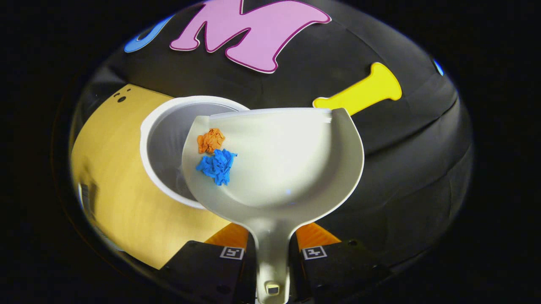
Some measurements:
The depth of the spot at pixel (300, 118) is 0.168 m.
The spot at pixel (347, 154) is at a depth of 0.145 m.
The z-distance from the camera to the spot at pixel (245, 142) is 0.168 m.
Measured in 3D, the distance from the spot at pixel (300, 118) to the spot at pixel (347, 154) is 0.080 m.
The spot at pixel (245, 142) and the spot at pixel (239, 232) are 0.117 m apart.
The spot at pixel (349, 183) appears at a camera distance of 0.119 m.
